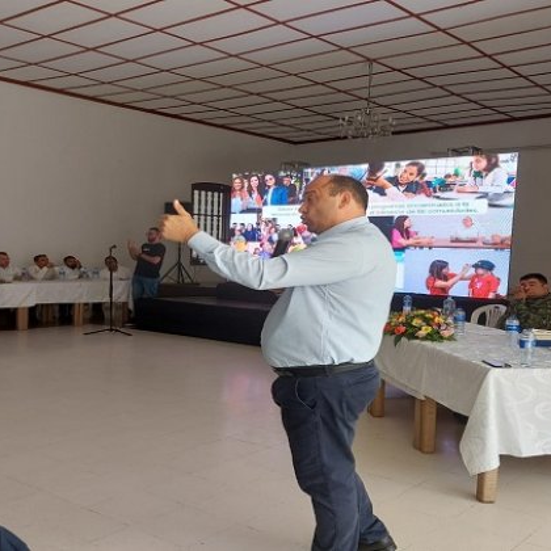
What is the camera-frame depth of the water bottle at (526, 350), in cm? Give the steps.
Edges: (527, 329), (527, 366)
Physical size parallel to the image plane ≈ 19.7 cm
Apparent size = 366 − 329 = 37 px
Focal length ≈ 660 px
Distance = focal length × physical size / apparent size = 660 × 19.7 / 37 = 351.4 cm
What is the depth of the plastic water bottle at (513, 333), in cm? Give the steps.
Edges: (511, 315), (517, 348)
Physical size parallel to the image plane ≈ 20.3 cm
Apparent size = √((517 − 511)² + (348 − 315)²) = 34 px
Distance = focal length × physical size / apparent size = 660 × 20.3 / 34 = 394.1 cm
